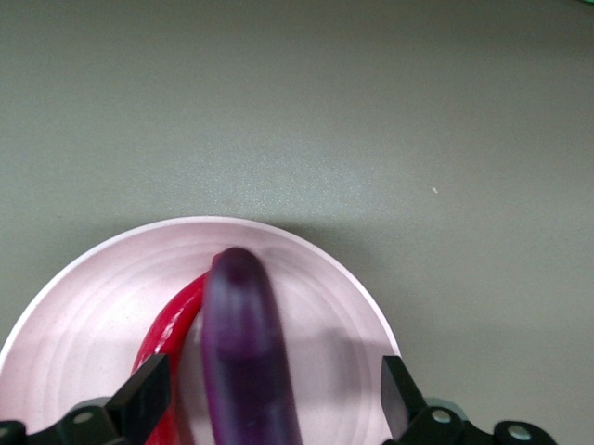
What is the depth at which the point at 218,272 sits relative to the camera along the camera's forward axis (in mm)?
168

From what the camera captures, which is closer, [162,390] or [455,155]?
[162,390]

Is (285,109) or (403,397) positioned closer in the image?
(403,397)

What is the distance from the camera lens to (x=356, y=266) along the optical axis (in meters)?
0.202

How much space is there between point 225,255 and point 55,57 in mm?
139

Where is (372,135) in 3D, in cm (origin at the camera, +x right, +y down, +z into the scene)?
(4.1, -5.1, 20.4)

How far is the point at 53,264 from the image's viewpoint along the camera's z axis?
0.187 meters

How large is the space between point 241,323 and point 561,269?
0.192 meters

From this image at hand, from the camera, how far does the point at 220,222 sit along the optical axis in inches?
6.63

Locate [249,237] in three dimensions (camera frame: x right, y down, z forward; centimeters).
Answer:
(-2.5, 0.5, 17.6)

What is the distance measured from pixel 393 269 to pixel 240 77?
0.448 ft

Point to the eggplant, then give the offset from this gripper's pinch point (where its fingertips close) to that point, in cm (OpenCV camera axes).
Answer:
(246, 351), offset (-1.3, -0.7, -0.6)

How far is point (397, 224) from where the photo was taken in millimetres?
204

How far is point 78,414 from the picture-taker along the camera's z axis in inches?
4.04

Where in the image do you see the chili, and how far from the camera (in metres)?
[172,325], 0.177 metres

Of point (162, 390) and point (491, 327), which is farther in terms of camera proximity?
point (491, 327)

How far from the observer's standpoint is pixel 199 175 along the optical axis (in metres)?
0.194

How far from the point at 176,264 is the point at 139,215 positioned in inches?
1.37

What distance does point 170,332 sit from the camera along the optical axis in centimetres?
17.7
